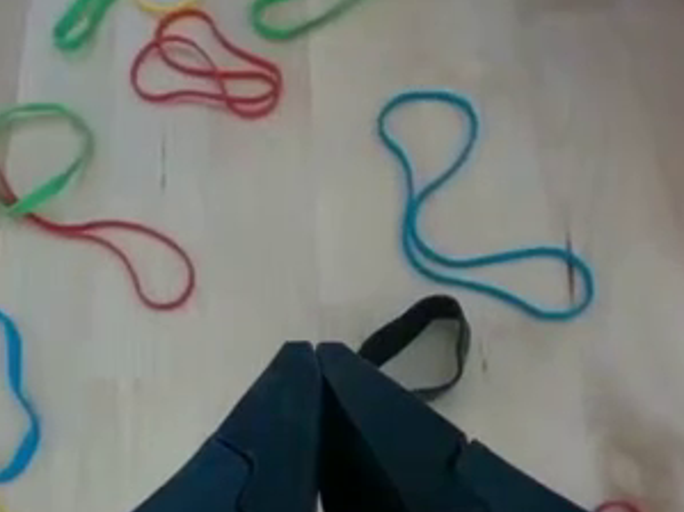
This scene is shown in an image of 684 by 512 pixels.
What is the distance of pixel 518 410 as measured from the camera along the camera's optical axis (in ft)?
0.928

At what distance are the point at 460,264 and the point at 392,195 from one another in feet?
0.132

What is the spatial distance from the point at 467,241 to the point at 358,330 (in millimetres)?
58

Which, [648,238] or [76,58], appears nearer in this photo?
[648,238]

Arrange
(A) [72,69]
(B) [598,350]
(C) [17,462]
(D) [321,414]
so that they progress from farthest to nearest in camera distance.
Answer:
(A) [72,69] > (B) [598,350] > (C) [17,462] > (D) [321,414]

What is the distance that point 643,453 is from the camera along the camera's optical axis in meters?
0.279

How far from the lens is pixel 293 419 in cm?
7.9

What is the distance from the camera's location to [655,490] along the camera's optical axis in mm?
274

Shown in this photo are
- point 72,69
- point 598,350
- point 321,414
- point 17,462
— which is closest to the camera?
point 321,414

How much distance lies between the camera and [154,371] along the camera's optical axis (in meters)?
0.284

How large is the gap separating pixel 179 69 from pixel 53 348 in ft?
0.462

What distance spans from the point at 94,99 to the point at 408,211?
0.153m

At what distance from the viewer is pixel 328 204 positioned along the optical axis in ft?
1.029

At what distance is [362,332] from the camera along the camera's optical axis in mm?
293

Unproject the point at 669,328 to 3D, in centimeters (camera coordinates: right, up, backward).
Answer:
(11.9, -2.7, -29.7)

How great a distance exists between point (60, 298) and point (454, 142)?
17.9cm

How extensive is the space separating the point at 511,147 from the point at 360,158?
63mm

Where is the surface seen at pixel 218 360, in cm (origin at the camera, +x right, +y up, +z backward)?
(-4.9, -4.1, -28.7)

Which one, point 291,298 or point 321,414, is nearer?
point 321,414

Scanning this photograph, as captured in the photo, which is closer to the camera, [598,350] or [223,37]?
[598,350]

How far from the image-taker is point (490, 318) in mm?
296

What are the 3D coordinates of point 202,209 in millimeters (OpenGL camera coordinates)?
(-60, 20, -312)

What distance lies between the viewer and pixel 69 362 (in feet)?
0.934
